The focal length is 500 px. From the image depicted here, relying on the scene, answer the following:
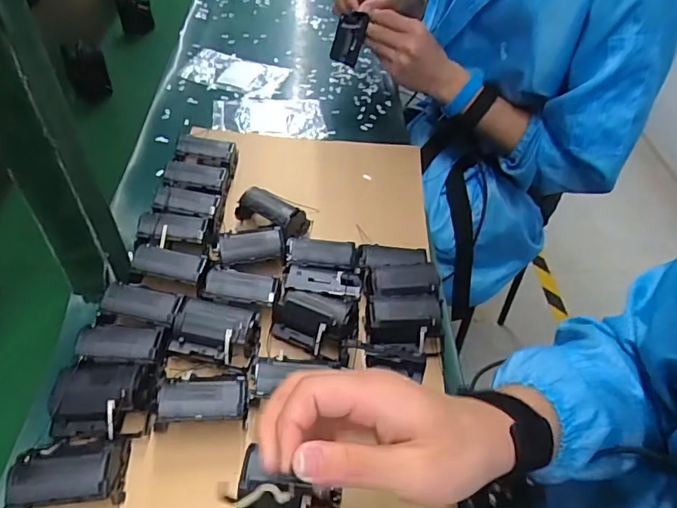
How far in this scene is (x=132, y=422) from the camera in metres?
0.37

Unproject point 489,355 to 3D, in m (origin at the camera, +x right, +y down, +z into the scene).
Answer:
(0.401, 0.269, 1.325)

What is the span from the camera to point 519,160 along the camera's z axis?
2.304 ft

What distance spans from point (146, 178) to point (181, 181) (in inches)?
3.20

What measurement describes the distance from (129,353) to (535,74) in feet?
1.81

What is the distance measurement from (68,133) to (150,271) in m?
0.14

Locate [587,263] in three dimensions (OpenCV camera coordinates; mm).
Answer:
(721, 27, 1449)

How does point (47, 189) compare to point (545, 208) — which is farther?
point (545, 208)

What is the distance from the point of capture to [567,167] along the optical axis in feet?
2.20

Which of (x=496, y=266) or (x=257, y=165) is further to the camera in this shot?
(x=496, y=266)

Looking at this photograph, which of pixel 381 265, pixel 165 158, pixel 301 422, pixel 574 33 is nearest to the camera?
pixel 301 422

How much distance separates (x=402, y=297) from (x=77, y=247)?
0.28 meters

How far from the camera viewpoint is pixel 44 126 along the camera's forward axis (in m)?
0.34

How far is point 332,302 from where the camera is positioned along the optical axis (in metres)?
0.44

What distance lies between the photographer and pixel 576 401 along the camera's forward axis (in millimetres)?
341

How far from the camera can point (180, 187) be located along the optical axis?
0.53 m

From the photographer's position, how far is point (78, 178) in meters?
0.38

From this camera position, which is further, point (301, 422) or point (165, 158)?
point (165, 158)

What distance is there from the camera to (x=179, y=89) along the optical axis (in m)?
0.74

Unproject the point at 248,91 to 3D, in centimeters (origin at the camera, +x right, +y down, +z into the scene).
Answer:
(-13.5, -24.3, 74.6)

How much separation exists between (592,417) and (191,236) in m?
0.37

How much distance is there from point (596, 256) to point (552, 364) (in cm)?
123.5

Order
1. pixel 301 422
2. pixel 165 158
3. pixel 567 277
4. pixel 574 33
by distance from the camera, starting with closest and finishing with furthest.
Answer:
pixel 301 422 < pixel 574 33 < pixel 165 158 < pixel 567 277
